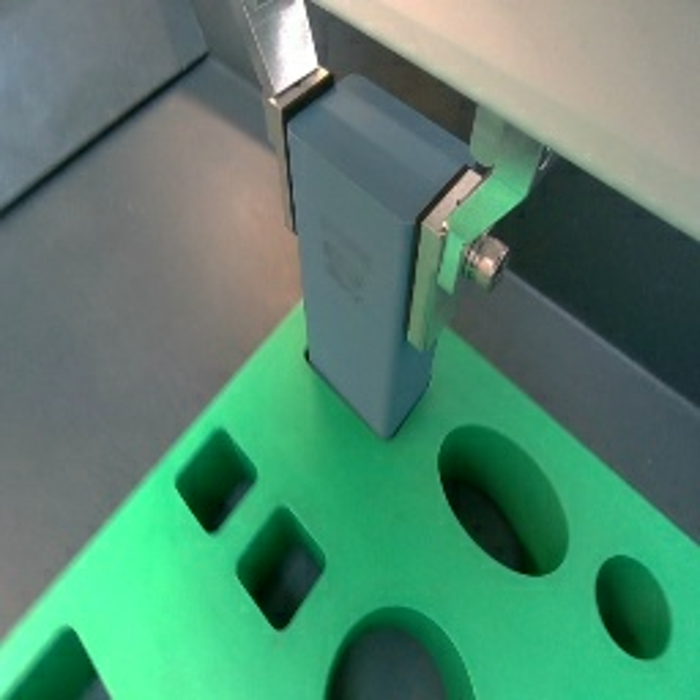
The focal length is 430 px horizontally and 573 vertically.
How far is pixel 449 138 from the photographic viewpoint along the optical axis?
120mm

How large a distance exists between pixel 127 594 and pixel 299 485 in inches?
2.79

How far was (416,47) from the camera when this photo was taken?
0.081 metres

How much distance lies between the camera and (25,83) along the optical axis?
1.032ft

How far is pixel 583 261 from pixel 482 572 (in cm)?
15.7

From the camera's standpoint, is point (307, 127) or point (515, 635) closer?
point (307, 127)

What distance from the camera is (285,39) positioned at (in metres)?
0.124

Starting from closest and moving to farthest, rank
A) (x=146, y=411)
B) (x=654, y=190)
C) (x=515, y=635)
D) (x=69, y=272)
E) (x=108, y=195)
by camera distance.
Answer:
(x=654, y=190) → (x=515, y=635) → (x=146, y=411) → (x=69, y=272) → (x=108, y=195)

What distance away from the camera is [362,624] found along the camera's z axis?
162 mm

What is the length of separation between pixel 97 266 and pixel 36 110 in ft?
0.384

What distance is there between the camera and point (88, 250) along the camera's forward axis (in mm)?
294

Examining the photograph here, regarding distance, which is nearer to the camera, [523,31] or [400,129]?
[523,31]

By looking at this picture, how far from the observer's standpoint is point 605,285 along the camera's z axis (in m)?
0.243

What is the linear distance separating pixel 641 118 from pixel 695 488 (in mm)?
232

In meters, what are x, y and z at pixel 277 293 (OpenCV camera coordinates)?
(-0.042, -0.027, 0.277)

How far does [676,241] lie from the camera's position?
0.207 meters

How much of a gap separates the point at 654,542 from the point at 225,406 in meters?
0.180

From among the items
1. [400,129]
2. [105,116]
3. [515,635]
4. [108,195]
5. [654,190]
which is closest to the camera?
[654,190]

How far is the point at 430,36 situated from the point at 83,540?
0.764ft

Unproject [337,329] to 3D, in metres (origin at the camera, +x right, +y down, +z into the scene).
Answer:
(-0.002, -0.006, 0.161)

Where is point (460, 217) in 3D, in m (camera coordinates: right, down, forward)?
(0.029, -0.025, 0.106)

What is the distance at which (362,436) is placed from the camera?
0.604 ft

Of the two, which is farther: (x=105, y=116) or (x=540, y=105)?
(x=105, y=116)
